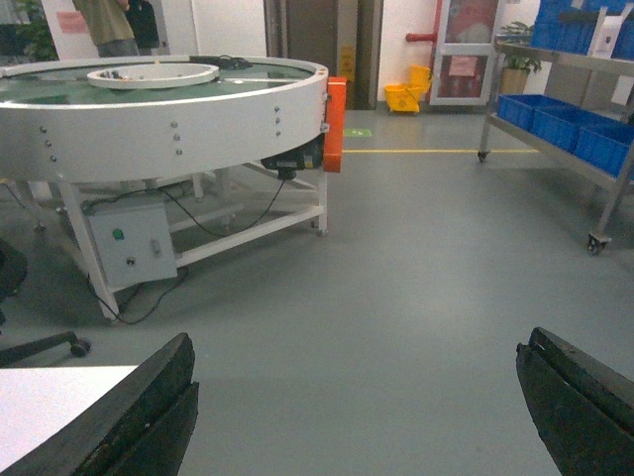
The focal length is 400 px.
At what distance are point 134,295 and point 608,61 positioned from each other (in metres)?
2.555

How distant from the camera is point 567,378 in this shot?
0.086 metres

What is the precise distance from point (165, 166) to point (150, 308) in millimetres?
697

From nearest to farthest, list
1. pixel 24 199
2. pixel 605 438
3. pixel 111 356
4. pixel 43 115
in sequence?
pixel 605 438
pixel 43 115
pixel 111 356
pixel 24 199

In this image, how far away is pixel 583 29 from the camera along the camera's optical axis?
2.318m

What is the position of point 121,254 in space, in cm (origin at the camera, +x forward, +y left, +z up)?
(149.4, 77.0, -2.1)

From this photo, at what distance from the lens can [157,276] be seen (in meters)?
1.591

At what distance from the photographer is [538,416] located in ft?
0.321

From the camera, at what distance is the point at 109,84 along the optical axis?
173.1 centimetres

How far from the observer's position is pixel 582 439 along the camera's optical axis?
0.268 ft

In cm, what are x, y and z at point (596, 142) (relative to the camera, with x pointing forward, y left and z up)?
(212.7, -144.0, 57.0)

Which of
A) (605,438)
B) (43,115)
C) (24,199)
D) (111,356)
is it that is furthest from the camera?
(24,199)

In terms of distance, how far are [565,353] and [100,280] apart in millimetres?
1698

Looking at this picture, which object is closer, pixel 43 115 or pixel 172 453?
pixel 172 453

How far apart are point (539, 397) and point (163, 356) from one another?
3.48 inches

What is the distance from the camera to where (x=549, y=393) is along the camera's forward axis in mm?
92

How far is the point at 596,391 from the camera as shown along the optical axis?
3.06 inches

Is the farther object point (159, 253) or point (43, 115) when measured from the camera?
point (159, 253)

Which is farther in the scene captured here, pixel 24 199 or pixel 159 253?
pixel 24 199

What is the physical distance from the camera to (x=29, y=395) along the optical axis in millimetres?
398

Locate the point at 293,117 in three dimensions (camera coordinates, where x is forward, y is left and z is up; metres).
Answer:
(1.588, 0.132, 0.521)

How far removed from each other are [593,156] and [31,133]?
8.304 ft

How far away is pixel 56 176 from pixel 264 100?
0.730 metres
